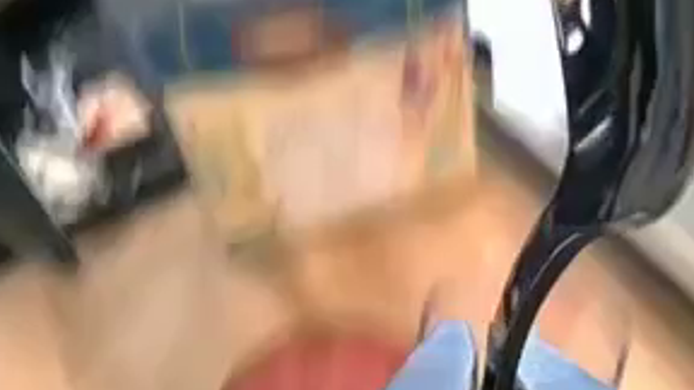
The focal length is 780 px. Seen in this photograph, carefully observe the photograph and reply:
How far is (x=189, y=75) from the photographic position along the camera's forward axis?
0.48 m

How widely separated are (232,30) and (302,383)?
0.779 feet

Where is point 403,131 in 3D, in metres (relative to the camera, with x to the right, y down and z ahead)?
(0.039, -0.042, 0.526)

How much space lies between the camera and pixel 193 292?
22.57 inches

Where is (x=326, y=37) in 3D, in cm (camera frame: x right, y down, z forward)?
(-1.1, -9.2, 47.3)

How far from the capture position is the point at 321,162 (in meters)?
0.53

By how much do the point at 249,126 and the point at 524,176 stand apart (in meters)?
0.23

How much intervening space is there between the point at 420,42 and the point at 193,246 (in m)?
0.24

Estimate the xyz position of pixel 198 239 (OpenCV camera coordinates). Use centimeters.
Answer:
(-11.1, 3.5, 61.3)

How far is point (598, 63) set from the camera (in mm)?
71

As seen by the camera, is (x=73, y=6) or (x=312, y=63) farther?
(x=312, y=63)

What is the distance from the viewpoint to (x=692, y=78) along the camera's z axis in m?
0.07

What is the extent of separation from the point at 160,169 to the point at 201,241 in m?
0.08

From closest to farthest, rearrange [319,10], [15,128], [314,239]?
[15,128], [319,10], [314,239]

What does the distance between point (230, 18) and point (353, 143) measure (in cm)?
11.4

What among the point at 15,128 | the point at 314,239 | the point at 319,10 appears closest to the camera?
the point at 15,128

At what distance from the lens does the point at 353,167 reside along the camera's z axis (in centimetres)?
53.6

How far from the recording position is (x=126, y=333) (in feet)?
1.83

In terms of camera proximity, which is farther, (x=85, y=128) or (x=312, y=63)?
(x=85, y=128)

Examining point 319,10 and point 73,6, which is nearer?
point 73,6

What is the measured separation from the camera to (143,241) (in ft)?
2.04

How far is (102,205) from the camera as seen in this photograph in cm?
62.9

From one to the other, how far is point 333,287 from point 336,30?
0.601ft
